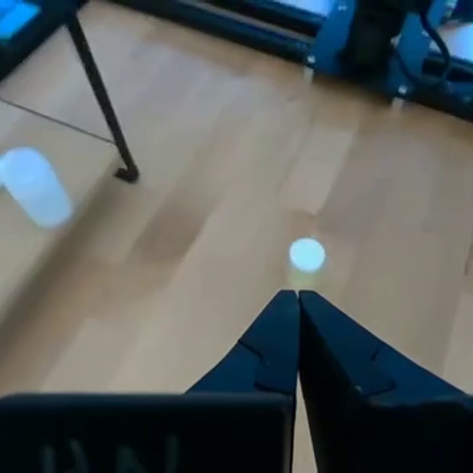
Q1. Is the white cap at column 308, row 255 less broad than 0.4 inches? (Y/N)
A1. N

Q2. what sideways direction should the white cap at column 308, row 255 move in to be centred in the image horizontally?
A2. left

